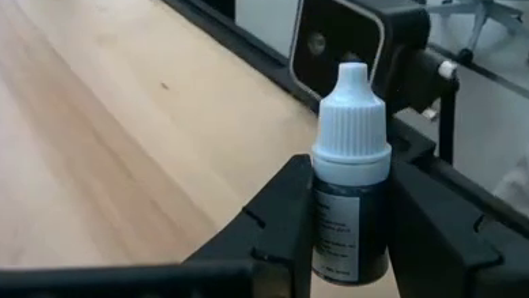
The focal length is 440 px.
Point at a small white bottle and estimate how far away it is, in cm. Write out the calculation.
Location: (351, 155)
Endpoints: (351, 63), (351, 285)
Size in the image = 285 − 63 = 222 px
True size ≈ 4.8 cm
Depth = focal length × true size ÷ size in the image = 440 × 4.8 ÷ 222 = 9.5 cm
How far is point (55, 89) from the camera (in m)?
0.185
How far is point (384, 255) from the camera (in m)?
0.099
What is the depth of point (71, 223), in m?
0.131
